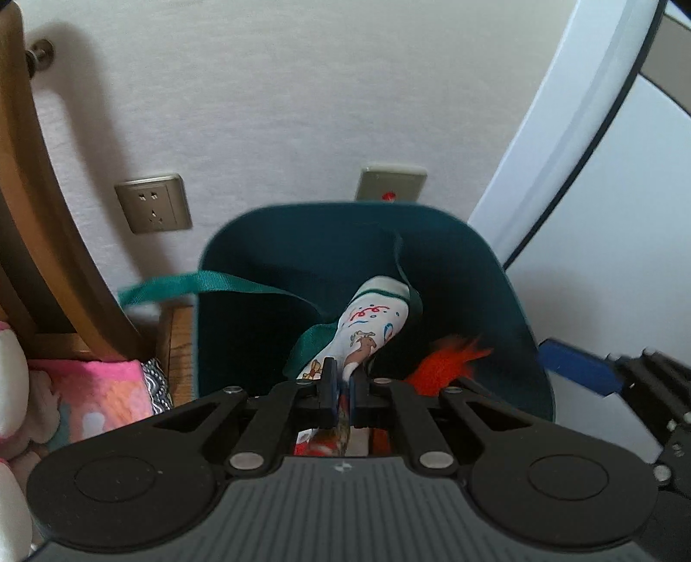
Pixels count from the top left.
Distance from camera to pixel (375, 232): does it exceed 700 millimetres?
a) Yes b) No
b
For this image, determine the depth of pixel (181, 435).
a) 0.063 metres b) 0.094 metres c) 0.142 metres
a
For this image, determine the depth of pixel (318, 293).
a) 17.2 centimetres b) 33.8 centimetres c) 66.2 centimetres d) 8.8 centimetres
b
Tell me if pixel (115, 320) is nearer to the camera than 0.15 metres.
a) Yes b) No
b
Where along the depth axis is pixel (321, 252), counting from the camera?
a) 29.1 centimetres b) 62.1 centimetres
a
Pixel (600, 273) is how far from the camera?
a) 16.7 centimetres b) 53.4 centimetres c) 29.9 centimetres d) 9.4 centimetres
c
